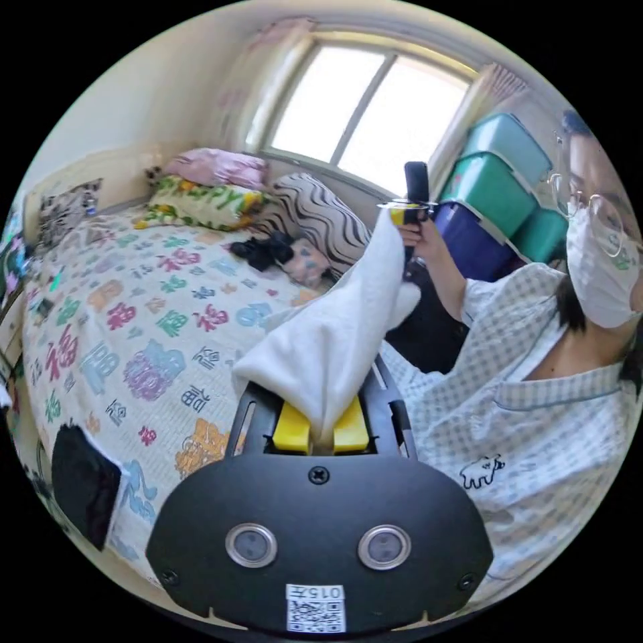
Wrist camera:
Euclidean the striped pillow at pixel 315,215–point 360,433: 47.0 inches
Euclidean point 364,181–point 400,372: 54.1 inches
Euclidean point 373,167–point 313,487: 69.9 inches
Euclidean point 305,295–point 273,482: 36.9 inches
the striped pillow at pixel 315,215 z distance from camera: 40.0 inches
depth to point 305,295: 37.5 inches
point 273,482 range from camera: 1.7 inches
